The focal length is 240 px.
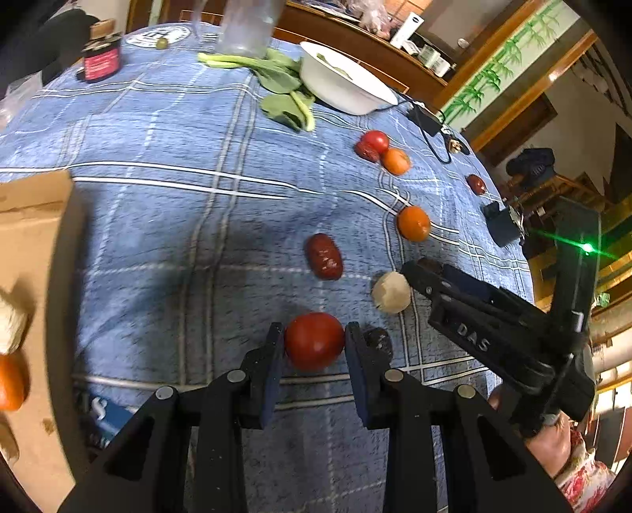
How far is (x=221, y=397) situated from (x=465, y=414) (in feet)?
0.252

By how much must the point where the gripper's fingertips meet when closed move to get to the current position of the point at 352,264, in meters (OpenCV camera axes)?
(0.027, -0.036, 0.046)

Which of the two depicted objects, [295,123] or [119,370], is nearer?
[119,370]

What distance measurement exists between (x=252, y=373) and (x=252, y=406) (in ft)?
0.047

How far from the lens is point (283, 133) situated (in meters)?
0.200

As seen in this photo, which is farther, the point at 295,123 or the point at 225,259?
the point at 295,123

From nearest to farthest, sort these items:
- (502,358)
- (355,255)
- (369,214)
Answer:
(502,358)
(355,255)
(369,214)

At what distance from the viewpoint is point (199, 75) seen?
0.664ft

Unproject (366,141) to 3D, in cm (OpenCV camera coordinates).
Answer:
(5.8, -14.0, 24.3)

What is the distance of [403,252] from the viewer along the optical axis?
0.209 metres

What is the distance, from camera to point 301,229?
165mm

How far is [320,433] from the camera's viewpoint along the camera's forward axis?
119mm

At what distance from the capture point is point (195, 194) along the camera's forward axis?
14.6 centimetres

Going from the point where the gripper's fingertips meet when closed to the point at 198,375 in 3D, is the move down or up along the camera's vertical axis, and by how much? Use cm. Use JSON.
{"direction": "down", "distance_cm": 2.2}

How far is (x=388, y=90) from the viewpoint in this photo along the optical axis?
0.907 ft

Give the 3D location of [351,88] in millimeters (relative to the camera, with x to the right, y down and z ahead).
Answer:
(41, -201, 220)

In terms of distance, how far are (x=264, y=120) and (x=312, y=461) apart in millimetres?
273

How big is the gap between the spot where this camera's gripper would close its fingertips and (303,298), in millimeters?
26

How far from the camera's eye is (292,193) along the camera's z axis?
178 mm

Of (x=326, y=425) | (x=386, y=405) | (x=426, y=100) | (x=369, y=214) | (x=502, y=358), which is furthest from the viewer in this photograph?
(x=426, y=100)

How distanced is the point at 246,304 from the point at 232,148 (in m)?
0.126

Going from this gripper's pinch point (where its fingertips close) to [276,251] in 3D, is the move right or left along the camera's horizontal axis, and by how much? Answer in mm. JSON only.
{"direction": "left", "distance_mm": 25}

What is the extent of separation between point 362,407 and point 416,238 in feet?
0.579

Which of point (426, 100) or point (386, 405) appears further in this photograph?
point (426, 100)

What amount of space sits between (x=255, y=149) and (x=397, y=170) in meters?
0.159

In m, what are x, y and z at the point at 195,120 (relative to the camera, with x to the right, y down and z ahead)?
(-0.106, -0.128, 0.168)

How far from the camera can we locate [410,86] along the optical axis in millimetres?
643
